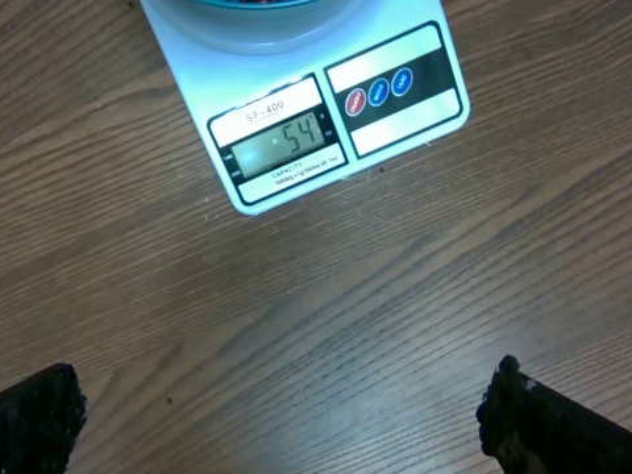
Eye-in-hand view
### At what distance from the camera does pixel [224, 328] appear? Answer in mm.
288

### Does pixel [560, 423] sit beyond the 50 mm mark from the camera? Reply YES or NO.
YES

### Can you tell how far pixel [529, 267] is from the camera? Answer in mm.
293

